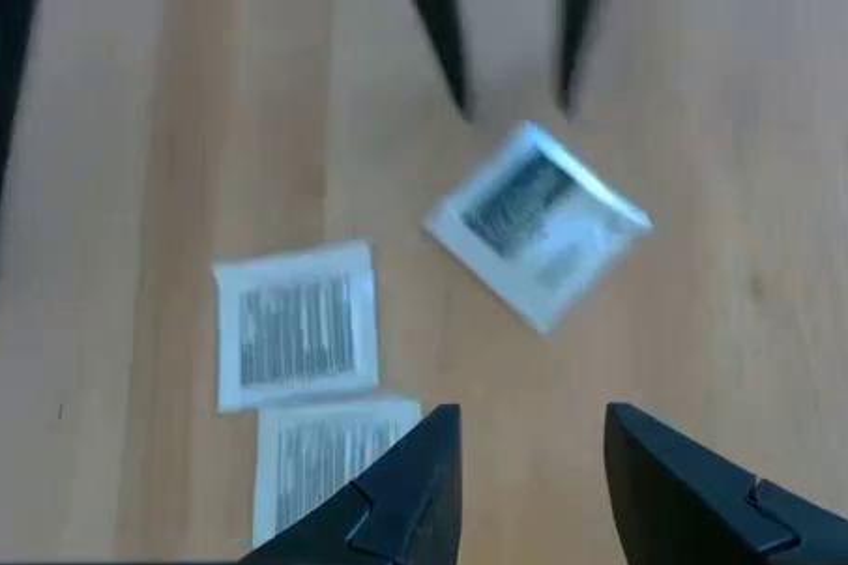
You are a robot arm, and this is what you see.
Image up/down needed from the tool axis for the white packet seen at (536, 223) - up
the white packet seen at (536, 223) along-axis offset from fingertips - 10.8 cm
